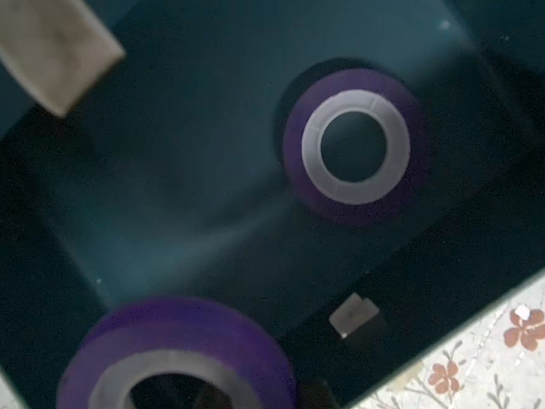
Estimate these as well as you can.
Query: which is deeper the purple tape roll near (120, 354) or the spot at (39, 180)
Result: the spot at (39, 180)
Query: Checking: how far is the spot at (521, 354) from my camera right now? No need to be exact. Say it as you would aloud.
Result: one hundred sixty-four millimetres
Query: Need depth of the spot at (114, 137) from the camera. No need to be exact. Say it as you would aloud.
Result: one hundred sixty-nine millimetres
Query: How far into the scene is the spot at (363, 246), counting from the camera? No need to be exact. Say it as you would aloud.
Result: one hundred sixty-four millimetres
Query: What distance is the spot at (206, 206) from the camera at? No need to be exact. Say it as you would aloud.
Result: one hundred sixty-nine millimetres
Query: Camera-to-spot at (75, 296) range? No need to be exact. Say it as you would aloud.
Result: one hundred sixty-nine millimetres
Query: What's the z-distance of the spot at (338, 96) from the camera? No need to be exact. Say it as you would aloud.
Result: one hundred fifty-six millimetres
